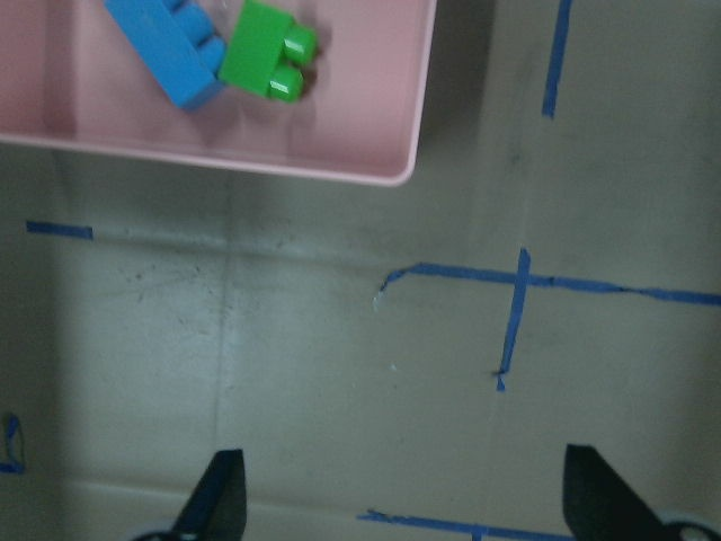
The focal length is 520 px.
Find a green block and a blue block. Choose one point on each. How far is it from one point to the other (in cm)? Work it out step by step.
Green block: pixel (268, 47), depth ≈ 38.9 cm
Blue block: pixel (171, 33), depth ≈ 39.1 cm
Difference in the image plane ≈ 7.4 cm
Depth difference = 39.1 − 38.9 = 0.2 cm
Straight-line distance = √(difference in the image plane² + depth difference²) = √(7.4² + 0.2²) = 7.4 cm
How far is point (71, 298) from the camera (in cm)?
47.1
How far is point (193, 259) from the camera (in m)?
0.458
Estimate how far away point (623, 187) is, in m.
0.427
